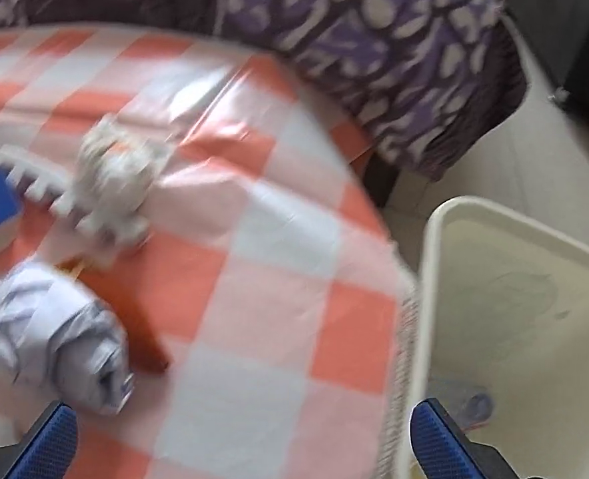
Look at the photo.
The camera depth at pixel 460,414 is 0.392 m.
The camera depth at pixel 322,193 is 0.276 m.
The camera depth at pixel 201,424 is 0.167 m.
